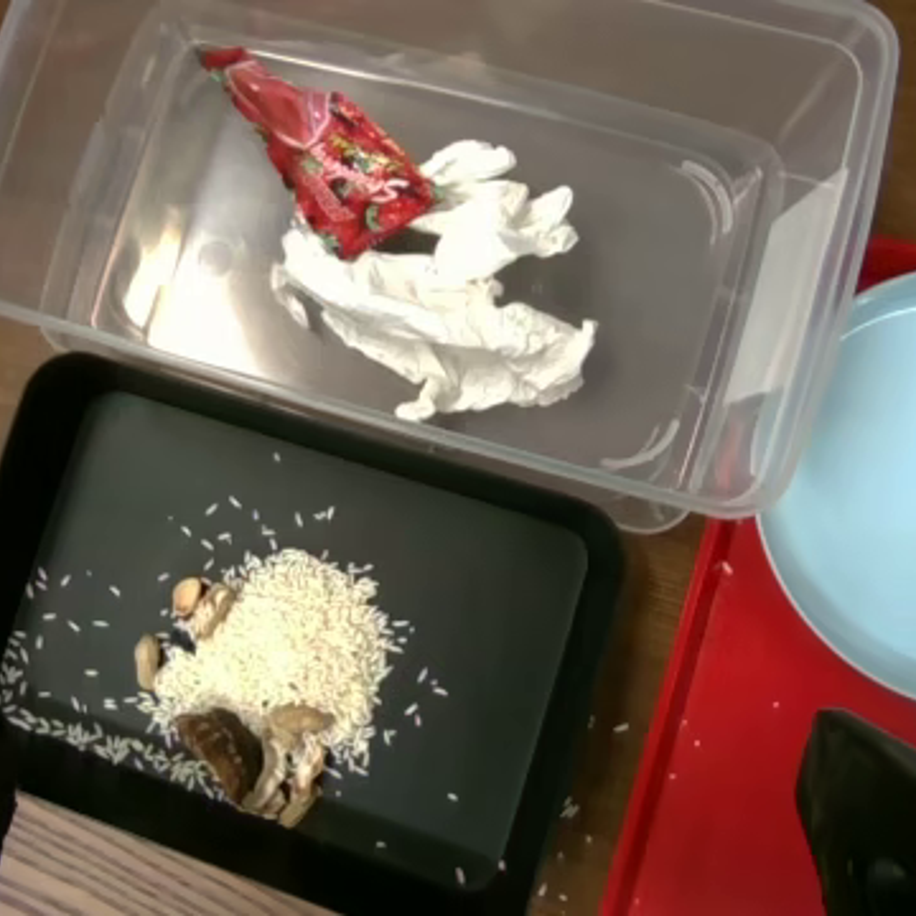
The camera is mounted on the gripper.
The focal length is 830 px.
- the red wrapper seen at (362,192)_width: 4.6 centimetres
